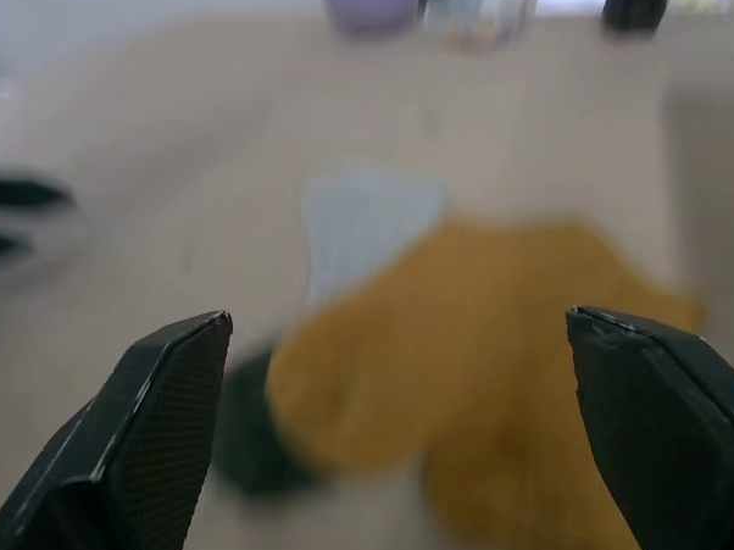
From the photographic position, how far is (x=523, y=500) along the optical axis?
0.466 feet

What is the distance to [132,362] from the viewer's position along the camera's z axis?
2.79 inches

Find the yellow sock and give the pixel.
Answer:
(481,349)

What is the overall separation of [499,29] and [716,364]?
51.5 centimetres

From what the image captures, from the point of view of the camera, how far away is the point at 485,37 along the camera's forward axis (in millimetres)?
499

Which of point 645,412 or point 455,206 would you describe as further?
point 455,206

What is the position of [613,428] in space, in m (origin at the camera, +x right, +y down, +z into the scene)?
(0.042, 0.026, 0.082)

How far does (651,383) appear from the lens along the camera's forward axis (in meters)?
0.07

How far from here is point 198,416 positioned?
0.268 ft

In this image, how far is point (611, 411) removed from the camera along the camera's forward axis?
8.3cm

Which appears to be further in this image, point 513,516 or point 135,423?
point 513,516

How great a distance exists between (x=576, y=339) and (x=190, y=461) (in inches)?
2.95

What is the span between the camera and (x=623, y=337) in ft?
0.26

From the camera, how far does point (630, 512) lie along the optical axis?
0.251 ft

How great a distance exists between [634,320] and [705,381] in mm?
19

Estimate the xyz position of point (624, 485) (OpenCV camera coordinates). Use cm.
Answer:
(4.2, 3.4, 7.9)

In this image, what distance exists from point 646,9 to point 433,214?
0.36m

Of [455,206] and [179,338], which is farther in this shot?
[455,206]
